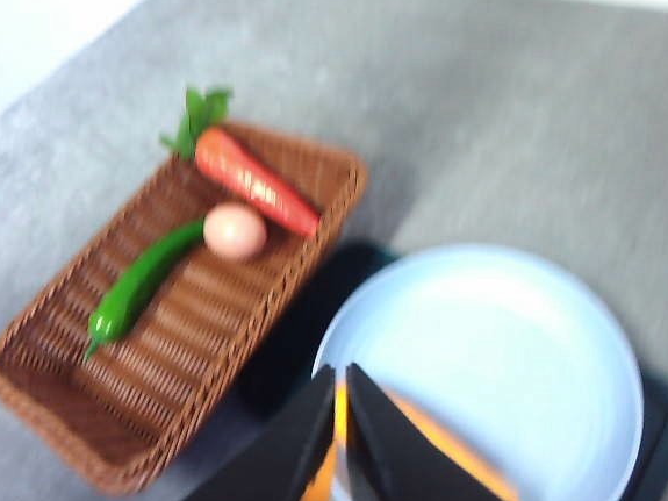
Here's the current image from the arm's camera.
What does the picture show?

A gripper reaches over a pale blue plate beside a brown woven basket holding a green pepper, a round pinkish egg-like object and an orange-red carrot-like vegetable with a leafy top.

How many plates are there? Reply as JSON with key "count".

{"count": 1}

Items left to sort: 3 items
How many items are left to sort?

3 items

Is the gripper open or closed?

The gripper looks closed, or nearly so.

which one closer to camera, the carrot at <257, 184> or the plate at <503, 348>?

the plate

